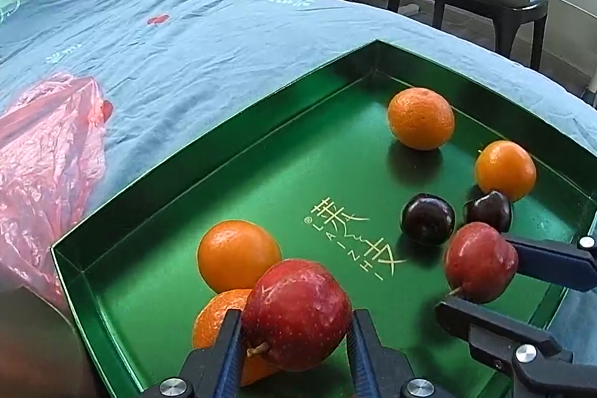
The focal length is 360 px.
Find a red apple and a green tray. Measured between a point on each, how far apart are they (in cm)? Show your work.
Red apple: at (297, 313), depth: about 10.0 cm
Green tray: at (199, 191), depth: about 23.1 cm
Difference in the image plane: about 8.0 cm
Depth difference = 23.1 - 10.0 = 13.1 cm
Distance = sqrt(difference in the image plane^2 + depth difference^2) = sqrt(8.0^2 + 13.1^2) = 15.3 cm
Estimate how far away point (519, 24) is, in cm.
69.9
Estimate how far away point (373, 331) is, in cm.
10.4
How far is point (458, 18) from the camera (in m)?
1.512
